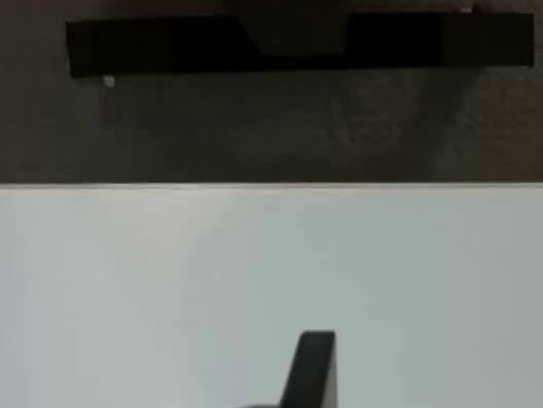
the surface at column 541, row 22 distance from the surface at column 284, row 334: 0.883 m.
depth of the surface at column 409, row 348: 0.404 m.
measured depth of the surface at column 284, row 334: 0.410 m.
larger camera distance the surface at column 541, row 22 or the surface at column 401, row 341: The surface at column 541, row 22.
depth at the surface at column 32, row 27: 1.178 m.
